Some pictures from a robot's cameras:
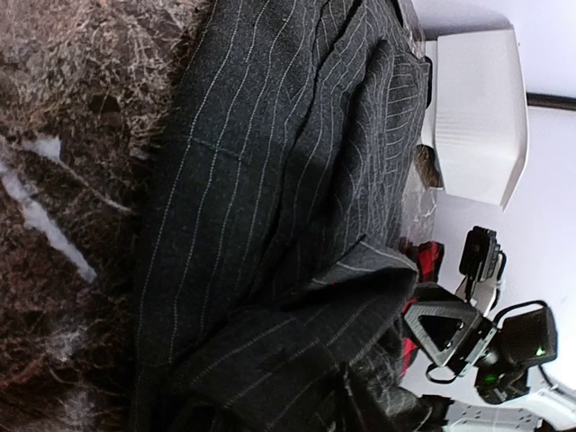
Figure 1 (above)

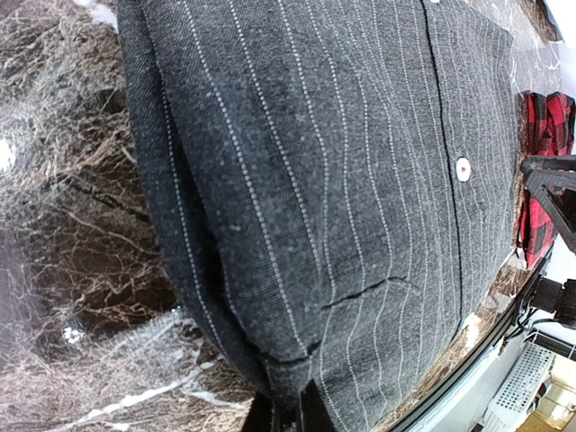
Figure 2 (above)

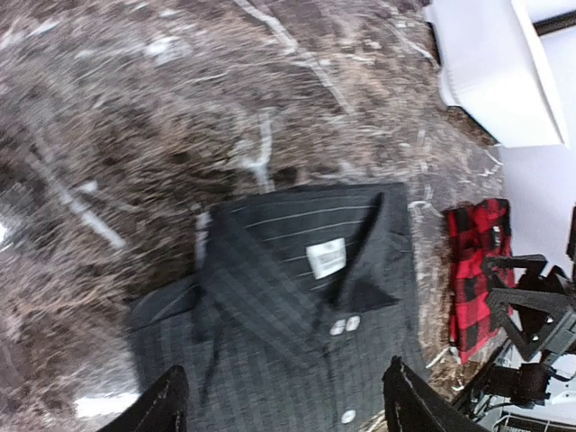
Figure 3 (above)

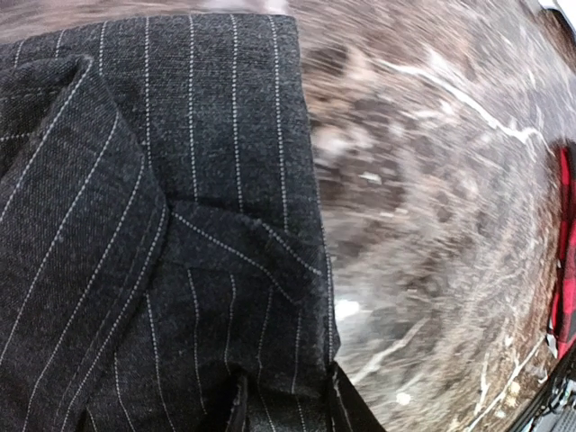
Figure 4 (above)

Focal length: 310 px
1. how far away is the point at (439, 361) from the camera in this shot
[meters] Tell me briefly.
0.148 m from the camera.
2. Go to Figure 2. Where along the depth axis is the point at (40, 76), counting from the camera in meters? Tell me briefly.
Roughly 0.070 m from the viewpoint.
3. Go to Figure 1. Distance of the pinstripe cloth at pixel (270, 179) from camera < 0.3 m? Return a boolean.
True
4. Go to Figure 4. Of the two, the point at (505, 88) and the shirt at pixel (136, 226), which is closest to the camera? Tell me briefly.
The shirt at pixel (136, 226) is in front.
